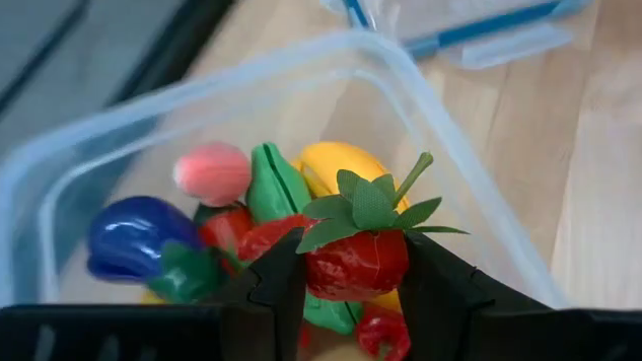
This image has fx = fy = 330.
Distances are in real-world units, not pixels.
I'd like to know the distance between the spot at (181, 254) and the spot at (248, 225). 3 centimeters
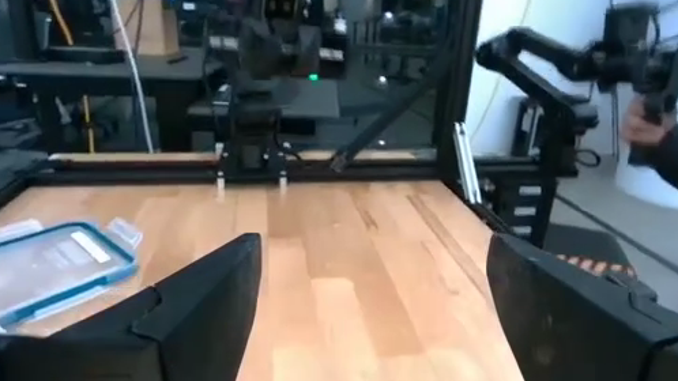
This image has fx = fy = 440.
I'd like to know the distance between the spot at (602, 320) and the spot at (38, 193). 81 centimeters
